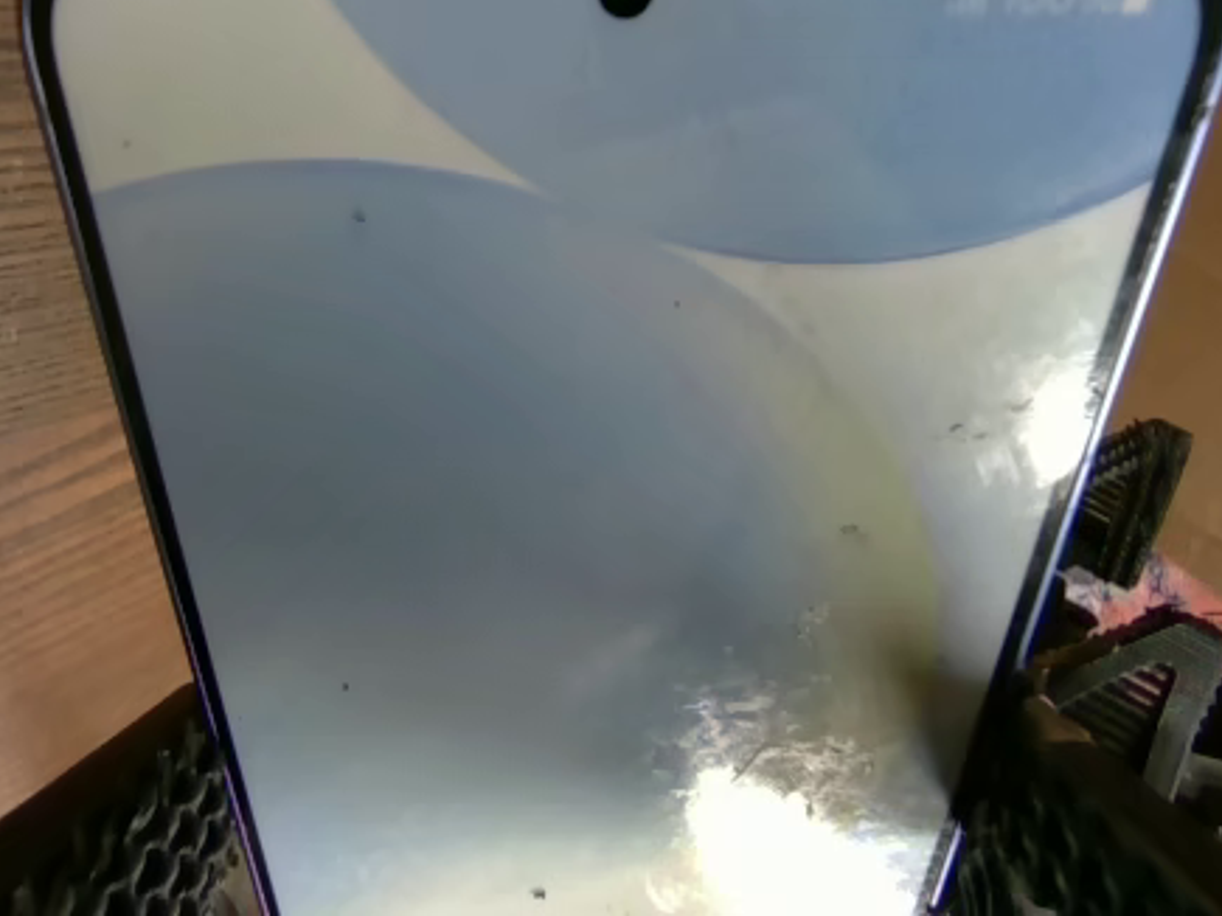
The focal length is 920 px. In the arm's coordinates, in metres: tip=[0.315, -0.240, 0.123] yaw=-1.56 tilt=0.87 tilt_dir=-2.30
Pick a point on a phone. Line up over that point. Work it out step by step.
Phone: at (622, 217)
Spot straight below the gripper: (554, 735)
Offset right in the image ~ 0.018 m
Offset up in the image ~ 0.052 m
Image right, in the arm's axes = (cos(yaw), sin(yaw)) = (cos(-1.56), sin(-1.56)) = (0.011, -1.000)
Image up, in the arm's axes = (-sin(yaw), cos(yaw)) = (1.000, 0.011)
Move = offset right * image right + offset up * image up = 0.018 * (0.011, -1.000) + 0.052 * (1.000, 0.011) = (0.052, -0.017) m
New position = tip + move = (0.315, -0.240) + (0.052, -0.017) = (0.367, -0.257) m
Distance to move = sqrt(0.052**2 + (-0.017)**2) = 0.055 m
Lined up to begin with (within 0.02 m)? 0.055 >= 0.02, so no
